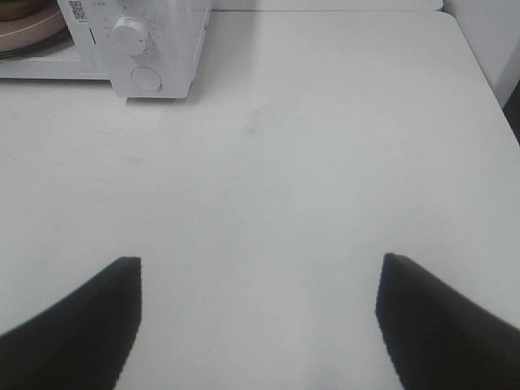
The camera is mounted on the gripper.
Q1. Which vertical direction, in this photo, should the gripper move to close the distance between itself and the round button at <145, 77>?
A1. Up

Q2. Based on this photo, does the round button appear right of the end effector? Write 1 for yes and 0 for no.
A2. 0

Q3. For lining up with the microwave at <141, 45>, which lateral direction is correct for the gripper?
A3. Left

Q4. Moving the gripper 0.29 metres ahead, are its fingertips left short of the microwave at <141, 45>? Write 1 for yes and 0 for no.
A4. 1

